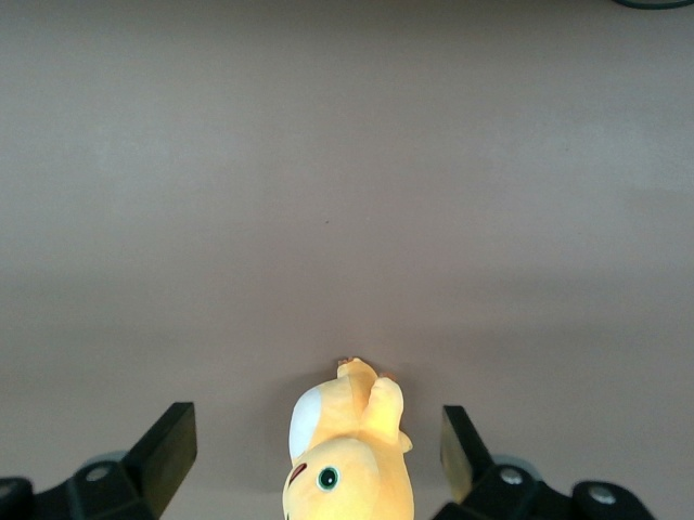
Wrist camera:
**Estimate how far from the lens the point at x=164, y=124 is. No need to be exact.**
It's 52 centimetres away.

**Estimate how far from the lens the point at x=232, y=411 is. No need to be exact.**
It's 56 centimetres away.

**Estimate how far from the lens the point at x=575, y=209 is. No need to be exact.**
It's 53 centimetres away.

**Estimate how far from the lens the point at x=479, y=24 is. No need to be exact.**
It's 51 centimetres away.

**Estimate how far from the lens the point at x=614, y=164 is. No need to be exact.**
It's 52 centimetres away.

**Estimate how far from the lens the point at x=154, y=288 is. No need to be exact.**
It's 55 centimetres away.

